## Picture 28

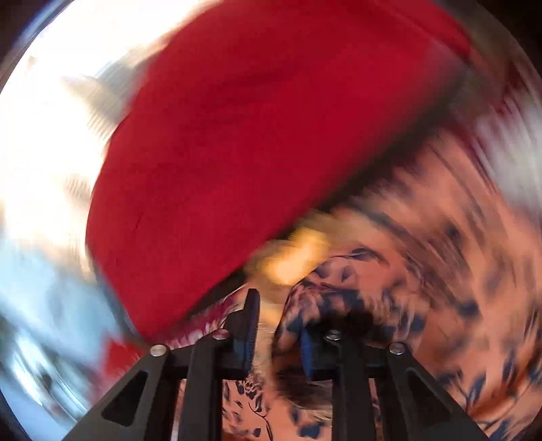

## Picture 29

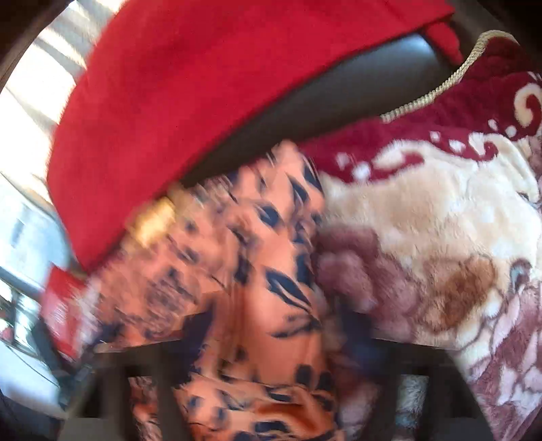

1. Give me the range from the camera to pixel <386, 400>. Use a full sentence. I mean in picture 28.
Measured from the camera, pixel <386, 400> is 45 millimetres away.
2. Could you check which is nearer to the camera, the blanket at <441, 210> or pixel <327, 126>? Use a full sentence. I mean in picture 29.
Between the blanket at <441, 210> and pixel <327, 126>, the lens is nearest to the blanket at <441, 210>.
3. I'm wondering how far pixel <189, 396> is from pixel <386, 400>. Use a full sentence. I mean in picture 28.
From pixel <386, 400> to pixel <189, 396> it is 62 millimetres.
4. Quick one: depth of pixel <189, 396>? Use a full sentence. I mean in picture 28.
Looking through the camera, pixel <189, 396> is about 43 millimetres away.
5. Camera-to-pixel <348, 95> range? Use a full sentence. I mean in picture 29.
The distance from the camera to pixel <348, 95> comes out to 237 millimetres.
